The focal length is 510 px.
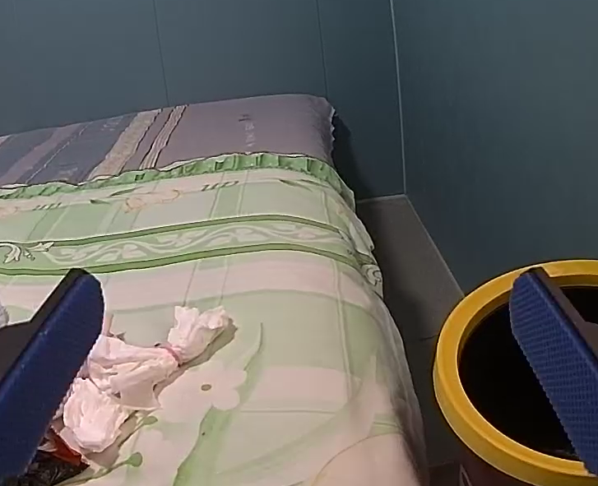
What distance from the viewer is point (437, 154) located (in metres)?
1.425

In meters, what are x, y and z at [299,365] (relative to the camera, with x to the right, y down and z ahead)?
(0.000, 0.110, 0.444)

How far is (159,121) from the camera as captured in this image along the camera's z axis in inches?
63.47

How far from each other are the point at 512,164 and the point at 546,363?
88.2 centimetres

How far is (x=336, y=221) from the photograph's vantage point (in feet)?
2.446

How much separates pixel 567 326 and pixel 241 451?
31.9 cm

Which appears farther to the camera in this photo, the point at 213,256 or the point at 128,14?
the point at 128,14

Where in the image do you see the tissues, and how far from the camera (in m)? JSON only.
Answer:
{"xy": [146, 363], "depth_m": 0.436}

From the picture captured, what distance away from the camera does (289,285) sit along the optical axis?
560mm

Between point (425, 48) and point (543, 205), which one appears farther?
point (425, 48)

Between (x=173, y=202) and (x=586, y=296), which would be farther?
(x=173, y=202)

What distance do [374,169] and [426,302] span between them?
73.0 cm

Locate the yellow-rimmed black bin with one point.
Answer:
[504,377]

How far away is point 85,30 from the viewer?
1662 mm

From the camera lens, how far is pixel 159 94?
1.787 m

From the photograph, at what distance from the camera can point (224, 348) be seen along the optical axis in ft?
1.568

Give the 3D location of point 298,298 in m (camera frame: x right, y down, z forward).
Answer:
(-0.001, 0.060, 0.537)

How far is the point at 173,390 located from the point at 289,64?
152.3 centimetres

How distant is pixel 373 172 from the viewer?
194.1cm
